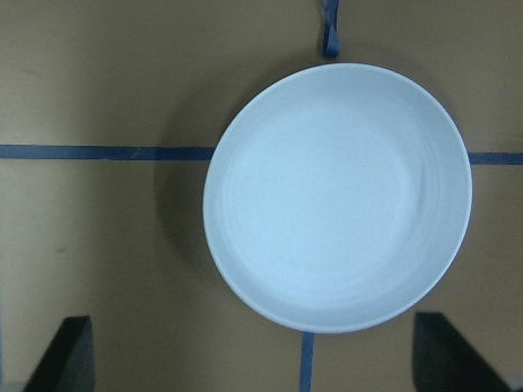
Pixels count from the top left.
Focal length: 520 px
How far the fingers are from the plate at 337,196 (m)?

0.305

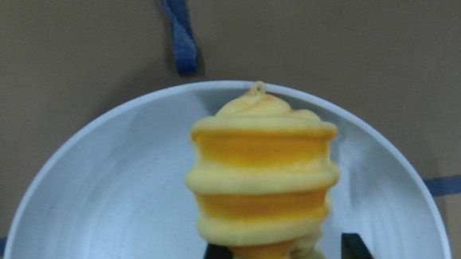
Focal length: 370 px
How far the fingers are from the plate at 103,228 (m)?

0.091

